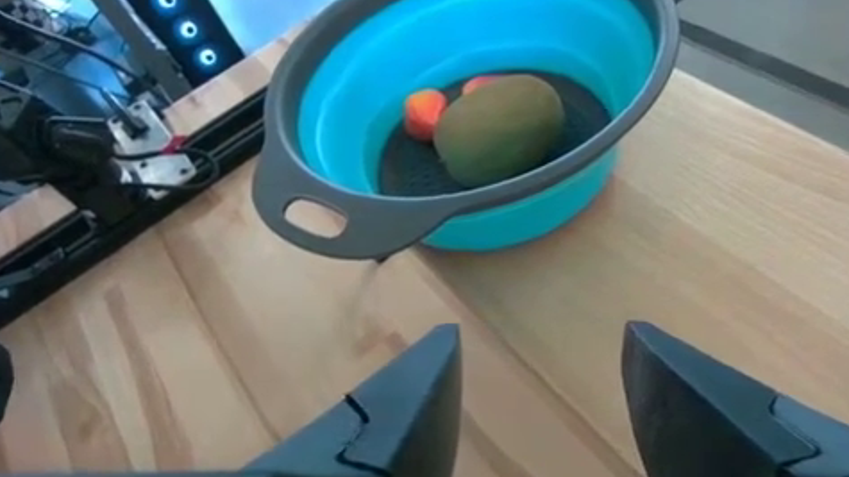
Q1. Is the olive-brown fruit to the gripper's left or to its right?
A1. Easy: left.

Q2. I'm trying to aim at the blue bowl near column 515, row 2 — tell me the sideways and up/down shift. Answer in m.
A2. Jog 0.002m left and 0.076m up.

Q3. How far ahead of the fingertips, along the gripper's axis, is the olive-brown fruit? Answer in m.
A3. Approximately 0.197m.

Q4. Forward gap along the approach axis between gripper tips and the blue bowl? Answer in m.
A4. 0.281m from the fingertips.

